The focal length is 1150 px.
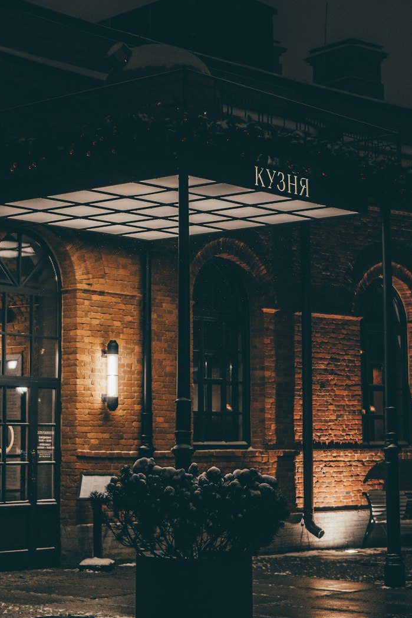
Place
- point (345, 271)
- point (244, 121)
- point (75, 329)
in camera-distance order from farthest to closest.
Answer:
point (345, 271)
point (75, 329)
point (244, 121)

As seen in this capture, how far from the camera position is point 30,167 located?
444 inches

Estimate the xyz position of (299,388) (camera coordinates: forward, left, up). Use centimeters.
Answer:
(1620, -131, -112)

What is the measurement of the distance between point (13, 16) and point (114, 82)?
1.99 meters

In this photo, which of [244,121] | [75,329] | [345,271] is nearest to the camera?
[244,121]

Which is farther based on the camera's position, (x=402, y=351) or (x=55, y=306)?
(x=402, y=351)

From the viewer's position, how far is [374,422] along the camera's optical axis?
683 inches

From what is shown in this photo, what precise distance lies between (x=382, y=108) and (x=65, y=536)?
8844mm

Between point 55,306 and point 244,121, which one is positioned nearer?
point 244,121

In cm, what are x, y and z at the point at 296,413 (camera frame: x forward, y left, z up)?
(1611, -125, -145)

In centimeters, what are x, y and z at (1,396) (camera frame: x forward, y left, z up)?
(1333, 238, -102)

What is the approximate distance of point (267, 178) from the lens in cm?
1115

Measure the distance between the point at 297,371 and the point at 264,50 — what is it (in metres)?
6.43

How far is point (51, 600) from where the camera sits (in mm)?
10633

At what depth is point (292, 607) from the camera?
34.3 ft

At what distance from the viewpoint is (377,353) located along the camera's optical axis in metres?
17.5

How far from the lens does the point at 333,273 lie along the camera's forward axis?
16812 mm

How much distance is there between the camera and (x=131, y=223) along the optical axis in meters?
13.2

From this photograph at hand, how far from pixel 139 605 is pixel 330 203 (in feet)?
16.4

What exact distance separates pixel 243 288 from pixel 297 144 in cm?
492

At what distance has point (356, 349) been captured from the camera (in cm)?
1697

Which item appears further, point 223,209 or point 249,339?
point 249,339

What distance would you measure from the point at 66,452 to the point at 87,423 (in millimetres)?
426
